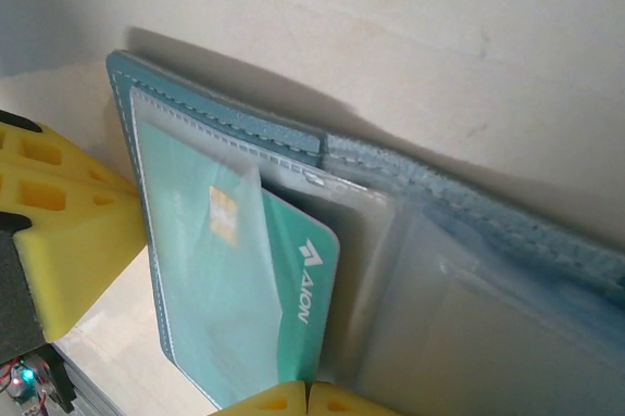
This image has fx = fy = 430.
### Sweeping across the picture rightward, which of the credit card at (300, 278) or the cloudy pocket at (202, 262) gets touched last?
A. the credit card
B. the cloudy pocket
A

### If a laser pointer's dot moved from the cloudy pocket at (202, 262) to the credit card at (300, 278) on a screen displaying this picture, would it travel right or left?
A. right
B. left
A

